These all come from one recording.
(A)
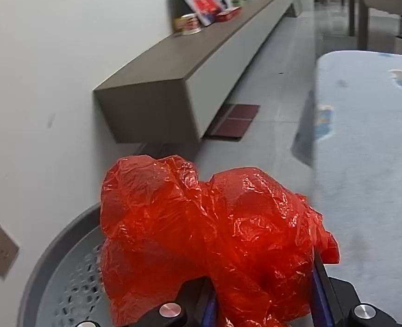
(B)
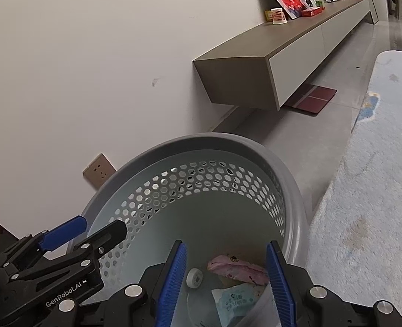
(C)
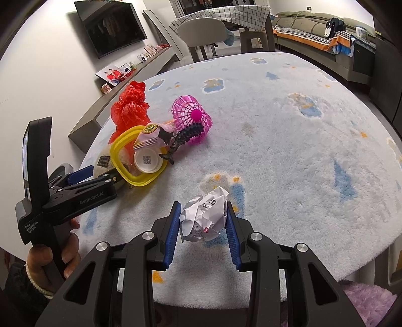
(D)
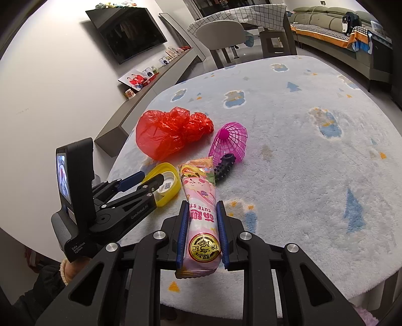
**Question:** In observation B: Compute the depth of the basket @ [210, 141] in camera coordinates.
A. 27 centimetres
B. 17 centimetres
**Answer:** A. 27 centimetres

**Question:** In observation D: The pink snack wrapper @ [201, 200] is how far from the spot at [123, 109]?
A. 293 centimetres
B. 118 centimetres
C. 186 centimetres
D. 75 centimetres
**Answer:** B. 118 centimetres

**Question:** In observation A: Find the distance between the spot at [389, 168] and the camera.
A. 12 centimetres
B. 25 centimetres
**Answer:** B. 25 centimetres

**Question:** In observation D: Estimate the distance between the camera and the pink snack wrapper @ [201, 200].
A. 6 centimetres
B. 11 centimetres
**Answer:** B. 11 centimetres

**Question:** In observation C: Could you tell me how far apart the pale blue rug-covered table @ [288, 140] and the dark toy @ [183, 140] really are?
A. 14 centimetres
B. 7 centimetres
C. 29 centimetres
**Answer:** A. 14 centimetres

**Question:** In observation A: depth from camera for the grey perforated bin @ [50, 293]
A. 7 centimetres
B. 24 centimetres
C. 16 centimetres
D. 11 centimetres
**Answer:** B. 24 centimetres

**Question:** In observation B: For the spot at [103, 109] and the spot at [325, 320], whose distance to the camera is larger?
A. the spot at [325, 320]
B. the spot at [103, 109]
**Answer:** B. the spot at [103, 109]

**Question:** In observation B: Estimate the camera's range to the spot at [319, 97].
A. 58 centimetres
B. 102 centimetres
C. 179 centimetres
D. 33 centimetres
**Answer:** B. 102 centimetres

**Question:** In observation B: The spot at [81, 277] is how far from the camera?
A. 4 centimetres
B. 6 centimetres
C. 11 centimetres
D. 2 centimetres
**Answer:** C. 11 centimetres

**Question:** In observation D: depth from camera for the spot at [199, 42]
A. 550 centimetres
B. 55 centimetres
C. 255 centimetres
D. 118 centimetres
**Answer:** C. 255 centimetres

